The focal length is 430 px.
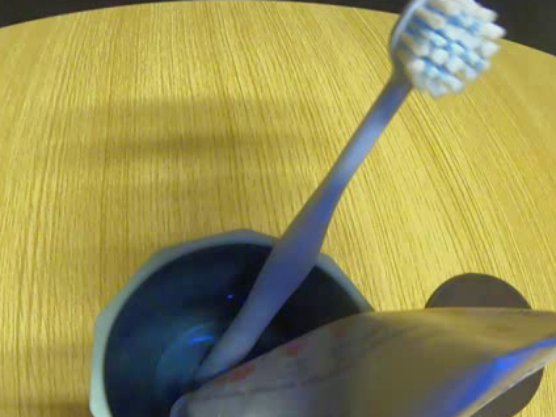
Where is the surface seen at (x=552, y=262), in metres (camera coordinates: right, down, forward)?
(0.236, 0.038, 0.302)

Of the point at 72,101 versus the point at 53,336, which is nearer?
the point at 53,336

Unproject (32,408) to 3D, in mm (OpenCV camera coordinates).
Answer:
(-144, 127, 188)

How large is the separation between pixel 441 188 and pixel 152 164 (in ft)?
0.718

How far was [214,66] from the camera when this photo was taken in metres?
0.354

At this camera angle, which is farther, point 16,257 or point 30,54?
point 30,54

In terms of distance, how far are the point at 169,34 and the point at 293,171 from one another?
0.214 m

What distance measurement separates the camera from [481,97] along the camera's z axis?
15.63 inches

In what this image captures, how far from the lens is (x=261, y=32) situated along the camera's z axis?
387 millimetres

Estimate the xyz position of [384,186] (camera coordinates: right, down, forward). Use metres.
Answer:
(0.079, -0.020, 0.305)

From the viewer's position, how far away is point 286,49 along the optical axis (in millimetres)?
376

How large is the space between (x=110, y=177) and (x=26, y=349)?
14.5cm

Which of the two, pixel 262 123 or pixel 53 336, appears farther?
pixel 262 123

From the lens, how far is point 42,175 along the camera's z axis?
276 mm

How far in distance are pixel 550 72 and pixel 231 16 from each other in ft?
1.420

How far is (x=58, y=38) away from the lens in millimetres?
362

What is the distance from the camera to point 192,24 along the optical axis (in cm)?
38.5

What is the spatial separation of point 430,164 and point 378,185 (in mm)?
60

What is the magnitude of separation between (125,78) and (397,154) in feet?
0.783

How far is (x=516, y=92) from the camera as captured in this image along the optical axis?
0.422m

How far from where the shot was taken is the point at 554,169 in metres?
0.365
